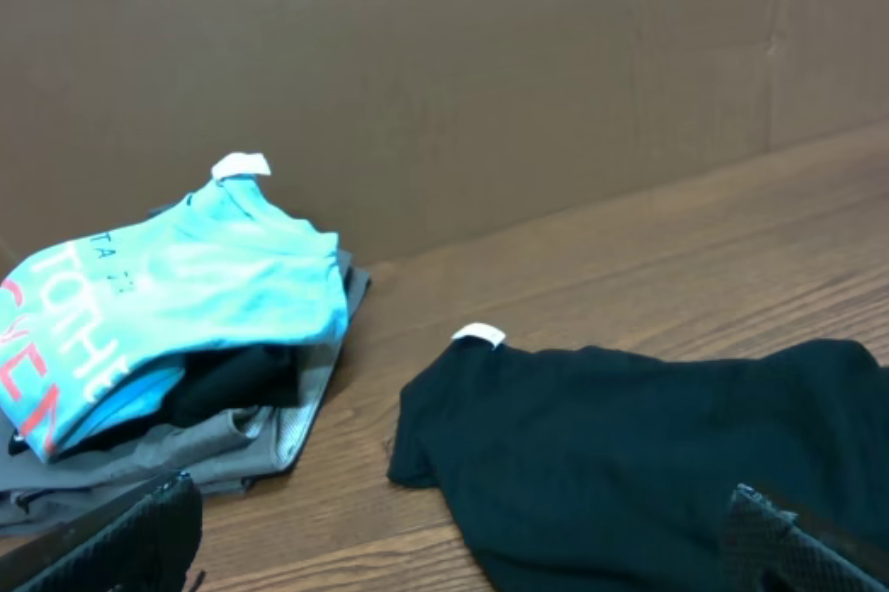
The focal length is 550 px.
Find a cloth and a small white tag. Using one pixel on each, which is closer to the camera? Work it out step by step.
Cloth: pixel (213, 278), depth ≈ 38.7 cm
Small white tag: pixel (235, 164), depth ≈ 45.6 cm
Comparison: 38.7 < 45.6
Answer: cloth
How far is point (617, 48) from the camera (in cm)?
53.0
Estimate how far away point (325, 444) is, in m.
0.379
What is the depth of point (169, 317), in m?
0.357
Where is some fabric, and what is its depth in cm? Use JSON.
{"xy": [24, 495], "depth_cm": 36.2}
